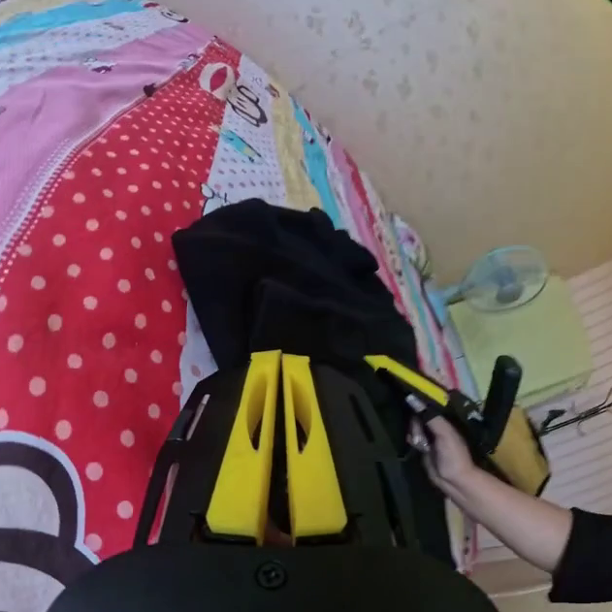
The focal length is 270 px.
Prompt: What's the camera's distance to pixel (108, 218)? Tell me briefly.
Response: About 14.4 cm.

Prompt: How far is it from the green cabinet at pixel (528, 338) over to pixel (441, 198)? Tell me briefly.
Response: Roughly 145.4 cm in a straight line.

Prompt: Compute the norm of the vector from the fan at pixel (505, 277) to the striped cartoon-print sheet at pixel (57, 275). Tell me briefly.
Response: Approximately 158.9 cm.

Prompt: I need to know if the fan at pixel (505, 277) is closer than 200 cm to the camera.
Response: Yes.

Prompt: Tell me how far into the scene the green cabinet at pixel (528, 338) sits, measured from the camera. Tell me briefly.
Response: 187.7 cm or so.

